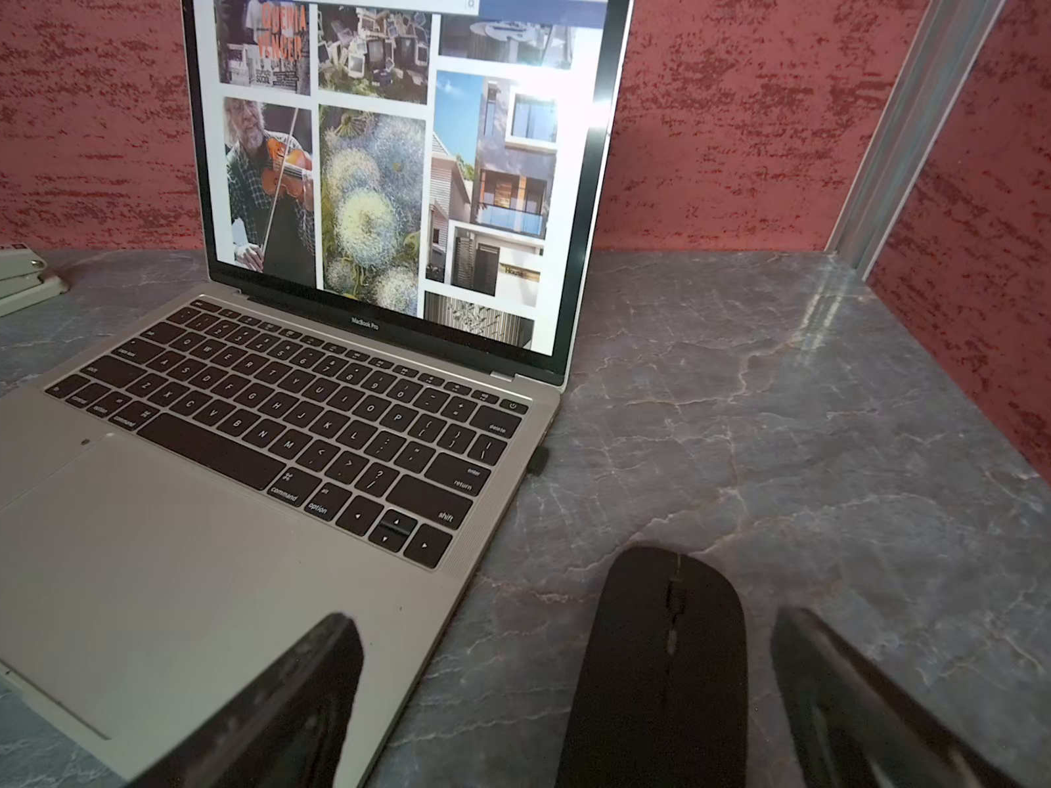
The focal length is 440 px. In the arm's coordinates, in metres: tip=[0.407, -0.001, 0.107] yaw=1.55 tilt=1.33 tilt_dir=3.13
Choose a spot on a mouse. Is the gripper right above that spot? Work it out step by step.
Mouse: pixel (658, 715)
Going straight down, the gripper lands at: (566, 741)
Error right in the image: about 0.032 m
Error up in the image: about 0.008 m
Image right, in the arm's axes = (cos(yaw), sin(yaw)) = (cos(1.55), sin(1.55)) = (0.021, 1.000)
Image up, in the arm's axes = (-sin(yaw), cos(yaw)) = (-1.000, 0.021)
Move = error right * image right + error up * image up = 0.032 * (0.021, 1.000) + 0.008 * (-1.000, 0.021) = (-0.007, 0.032) m
Target = tip + move = (0.407, -0.001) + (-0.007, 0.032) = (0.400, 0.031) m
Distance to move = sqrt((-0.007)^2 + 0.032^2) = 0.033 m
Lined up (within 0.02 m)? 0.033 >= 0.02, so no
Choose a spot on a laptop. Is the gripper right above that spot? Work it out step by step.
Laptop: pixel (264, 466)
Going straight down, the gripper lands at: (566, 741)
Error right in the image: about -0.158 m
Error up in the image: about 0.108 m
Image right, in the arm's axes = (cos(yaw), sin(yaw)) = (cos(1.55), sin(1.55)) = (0.021, 1.000)
Image up, in the arm's axes = (-sin(yaw), cos(yaw)) = (-1.000, 0.021)
Move = error right * image right + error up * image up = -0.158 * (0.021, 1.000) + 0.108 * (-1.000, 0.021) = (-0.111, -0.156) m
Target = tip + move = (0.407, -0.001) + (-0.111, -0.156) = (0.296, -0.157) m
Distance to move = sqrt((-0.111)^2 + (-0.156)^2) = 0.191 m
Lined up (within 0.02 m)? 0.191 >= 0.02, so no
